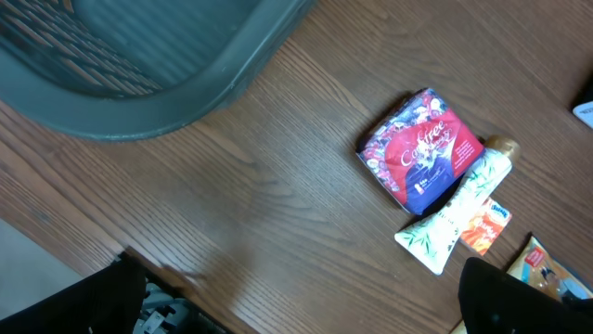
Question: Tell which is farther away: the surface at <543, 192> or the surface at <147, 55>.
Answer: The surface at <543, 192>

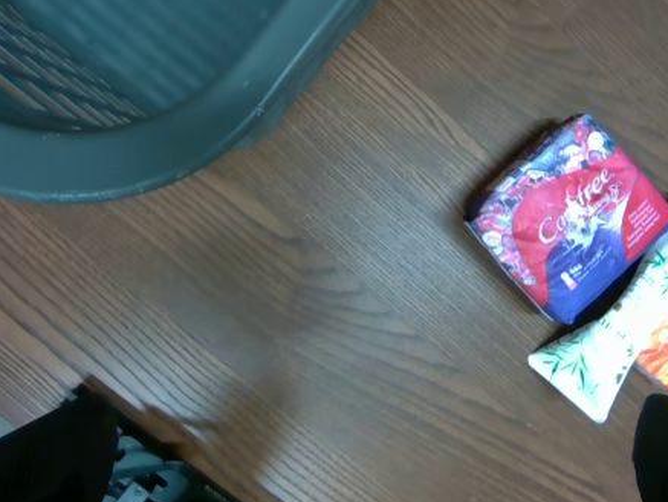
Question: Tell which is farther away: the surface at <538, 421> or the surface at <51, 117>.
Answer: The surface at <538, 421>

